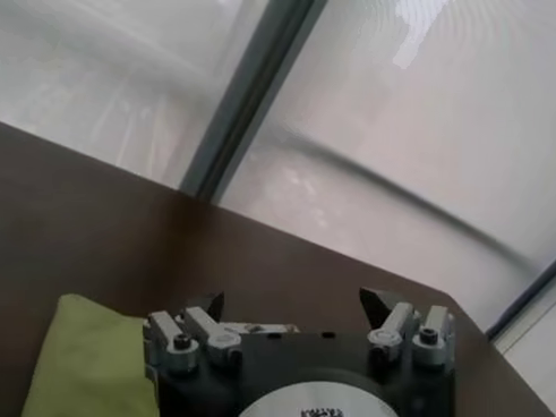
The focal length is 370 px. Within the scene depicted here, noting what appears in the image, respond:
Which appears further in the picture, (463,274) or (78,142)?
(463,274)

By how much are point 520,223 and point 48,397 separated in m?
1.18

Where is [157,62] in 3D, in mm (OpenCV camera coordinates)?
(-223, -270, 692)

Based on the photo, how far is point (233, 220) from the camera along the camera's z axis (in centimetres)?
65.4

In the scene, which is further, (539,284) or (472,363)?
(539,284)

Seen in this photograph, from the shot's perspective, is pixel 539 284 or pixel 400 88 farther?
pixel 539 284

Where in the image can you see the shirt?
(86, 358)

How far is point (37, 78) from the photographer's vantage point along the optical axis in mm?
659

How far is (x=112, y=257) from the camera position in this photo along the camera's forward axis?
0.43 m

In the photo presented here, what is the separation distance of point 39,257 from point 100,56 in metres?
0.44

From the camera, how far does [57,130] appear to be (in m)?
0.70

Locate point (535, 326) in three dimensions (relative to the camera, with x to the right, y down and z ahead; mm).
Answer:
(880, 404, 1256)

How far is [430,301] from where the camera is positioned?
0.81m

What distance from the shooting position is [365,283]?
711mm

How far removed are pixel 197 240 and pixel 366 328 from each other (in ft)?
0.97

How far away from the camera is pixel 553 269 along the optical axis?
1.16 m

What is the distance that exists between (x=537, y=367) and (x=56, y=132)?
1.72 metres

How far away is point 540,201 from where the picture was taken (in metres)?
1.04
